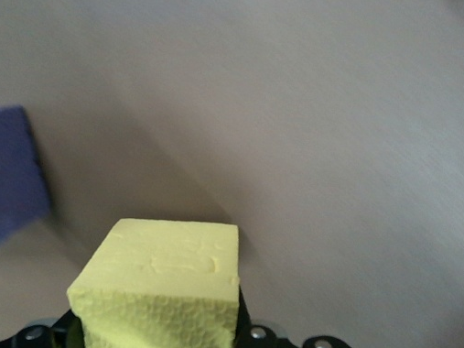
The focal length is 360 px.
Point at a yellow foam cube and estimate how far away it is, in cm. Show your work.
Pixel: (153, 298)
Endpoints: (70, 306), (238, 306)
Size in the image = 238 - 70 = 168 px
True size ~ 5.8 cm
Distance from the camera = focal length * true size / size in the image = 360 * 5.8 / 168 = 12.4 cm
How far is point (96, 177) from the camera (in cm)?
18.2
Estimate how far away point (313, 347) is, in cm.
10.7
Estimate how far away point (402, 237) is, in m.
0.158
